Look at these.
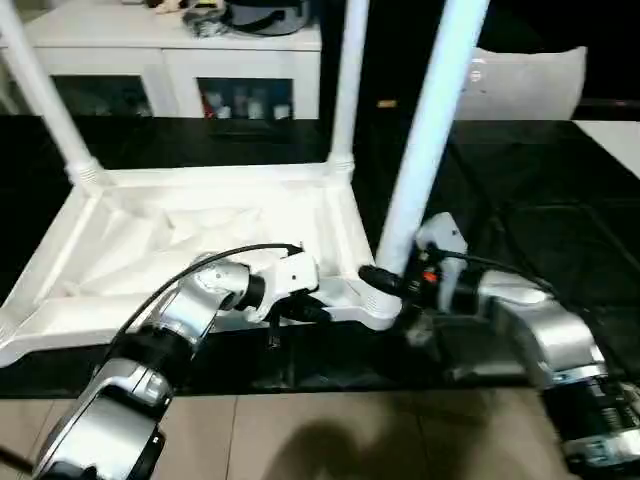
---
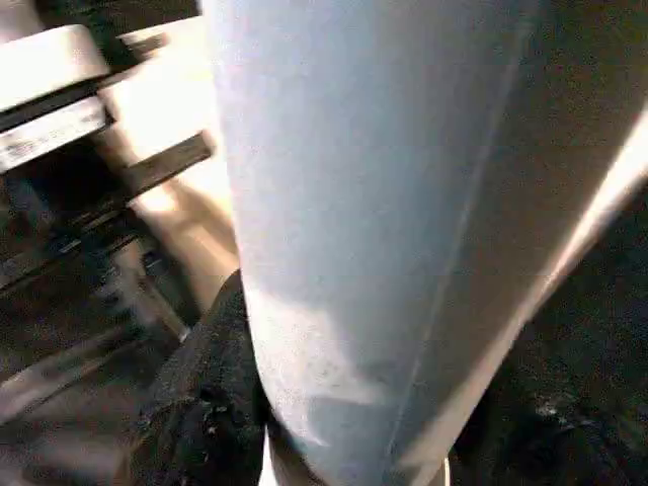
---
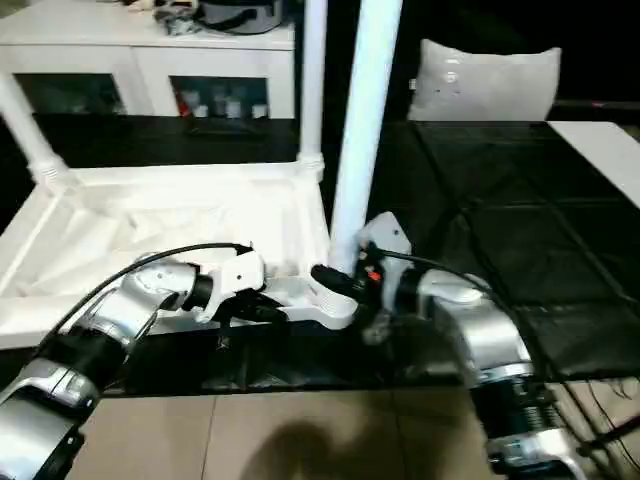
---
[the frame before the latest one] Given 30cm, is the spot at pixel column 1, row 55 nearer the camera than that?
yes
